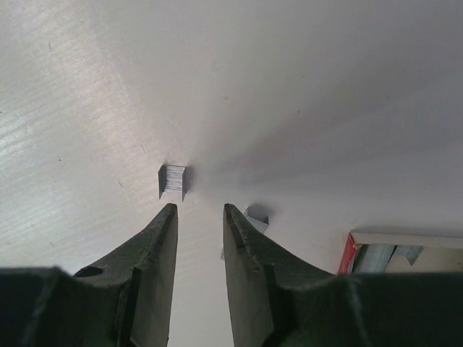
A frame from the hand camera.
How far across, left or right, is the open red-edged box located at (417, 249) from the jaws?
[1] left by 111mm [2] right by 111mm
2
